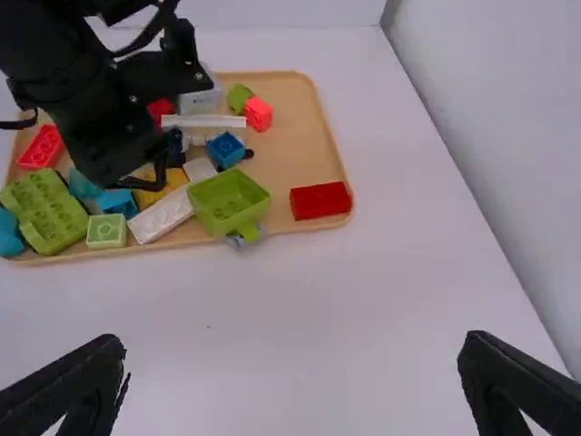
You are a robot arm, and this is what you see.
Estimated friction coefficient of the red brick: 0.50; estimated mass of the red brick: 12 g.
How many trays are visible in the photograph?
There is one tray visible in the photograph.
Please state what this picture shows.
The picture shows a collection of colorful toy bricks on a light wooden surface, with black robotic hardware in view.
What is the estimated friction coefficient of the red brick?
It is 0.50.
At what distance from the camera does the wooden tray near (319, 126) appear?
Approx. 48.8 cm
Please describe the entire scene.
A shallow tan tray holding toy bricks in red, green, blue, yellow and white rests on a white surface. A black mechanical device extends over the tray from the upper left, and two dark gripper fingers appear at the lower corners. A plain pale vertical surface is visible on the right.
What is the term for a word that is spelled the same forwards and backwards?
Such a word is called a palindrome.
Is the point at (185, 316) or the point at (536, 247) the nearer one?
The point at (185, 316)
